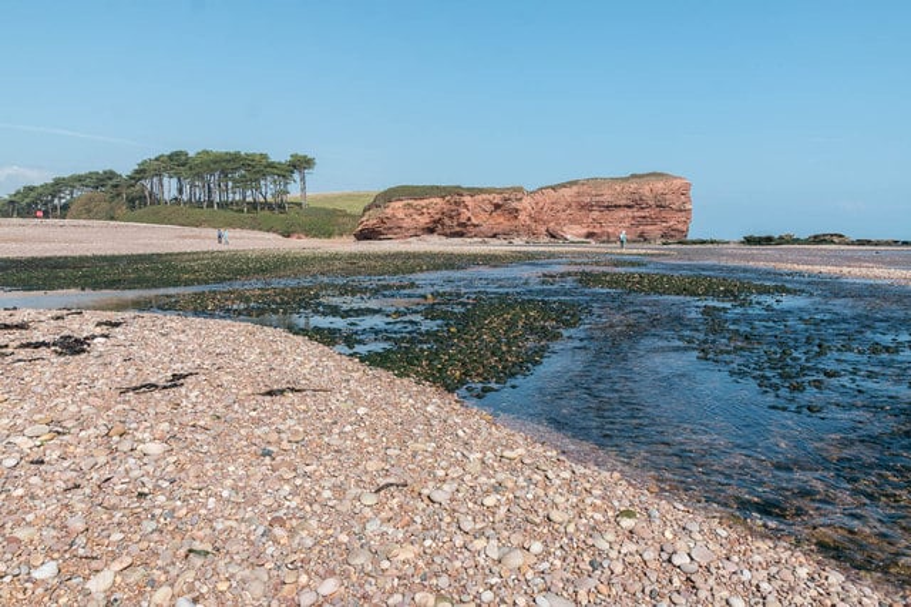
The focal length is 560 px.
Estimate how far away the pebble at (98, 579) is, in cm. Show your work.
Endpoints: (89, 590), (115, 573)
True span ≈ 30.5 cm
Span in pixels = sqrt((115 - 89)^2 + (590 - 573)^2) = 31 px
Distance from the camera = focal length * true span / span in pixels = 560 * 30.5 / 31 = 551.0 cm
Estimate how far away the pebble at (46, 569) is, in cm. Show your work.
Endpoints: (31, 576), (57, 564)
True span ≈ 28.6 cm
Span in pixels = sqrt((57 - 31)^2 + (576 - 564)^2) = 29 px
Distance from the camera = focal length * true span / span in pixels = 560 * 28.6 / 29 = 552.3 cm
